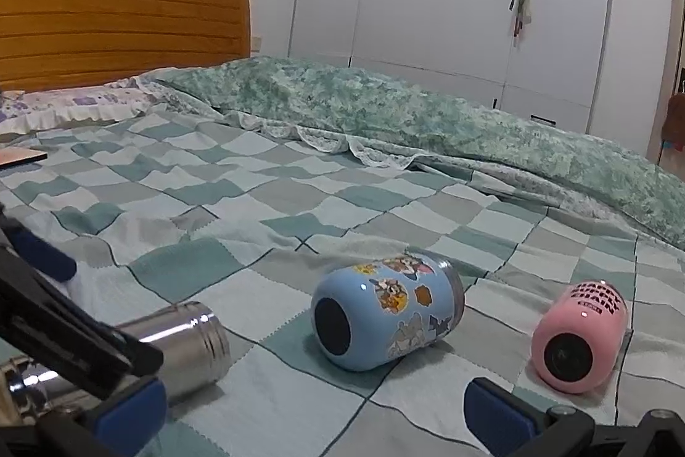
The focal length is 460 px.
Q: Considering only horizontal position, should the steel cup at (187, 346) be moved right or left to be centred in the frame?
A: right
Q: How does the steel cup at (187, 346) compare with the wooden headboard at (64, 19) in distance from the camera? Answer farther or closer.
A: closer
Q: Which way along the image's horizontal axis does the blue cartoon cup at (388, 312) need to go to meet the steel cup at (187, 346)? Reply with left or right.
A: left
